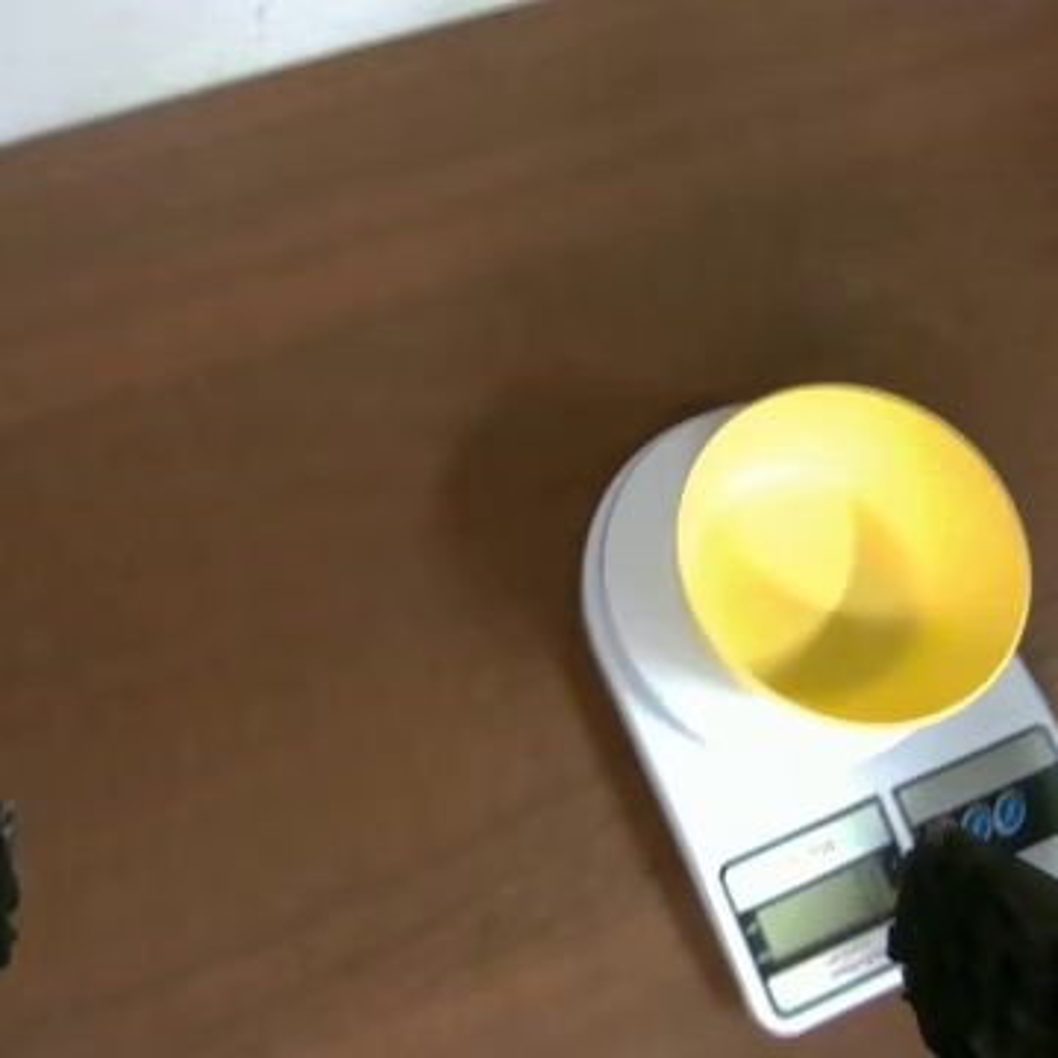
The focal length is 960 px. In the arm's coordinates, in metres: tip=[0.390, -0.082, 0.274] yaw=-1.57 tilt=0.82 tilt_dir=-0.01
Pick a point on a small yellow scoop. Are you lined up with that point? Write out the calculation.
Small yellow scoop: pixel (853, 533)
Spot straight below the gripper: (457, 886)
Offset right in the picture: about 0.149 m
Offset up in the picture: about 0.128 m
Picture right, in the arm's axes = (cos(yaw), sin(yaw)) = (cos(-1.57), sin(-1.57)) = (0.001, -1.000)
Picture up, in the arm's axes = (-sin(yaw), cos(yaw)) = (1.000, 0.001)
Move = offset right * picture right + offset up * picture up = 0.149 * (0.001, -1.000) + 0.128 * (1.000, 0.001) = (0.128, -0.149) m
Target = tip + move = (0.390, -0.082) + (0.128, -0.149) = (0.518, -0.231) m
Distance to move = sqrt(0.128^2 + (-0.149)^2) = 0.196 m
Lined up (within 0.02 m)? 0.196 >= 0.02, so no
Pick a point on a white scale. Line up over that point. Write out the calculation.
White scale: pixel (800, 794)
Spot straight below the gripper: (457, 886)
Offset right in the picture: about 0.126 m
Offset up in the picture: about 0.033 m
Picture right, in the arm's axes = (cos(yaw), sin(yaw)) = (cos(-1.57), sin(-1.57)) = (0.001, -1.000)
Picture up, in the arm's axes = (-sin(yaw), cos(yaw)) = (1.000, 0.001)
Move = offset right * picture right + offset up * picture up = 0.126 * (0.001, -1.000) + 0.033 * (1.000, 0.001) = (0.033, -0.126) m
Target = tip + move = (0.390, -0.082) + (0.033, -0.126) = (0.423, -0.208) m
Distance to move = sqrt(0.033^2 + (-0.126)^2) = 0.130 m
Lined up before the move (within 0.02 m)? 0.130 >= 0.02, so no
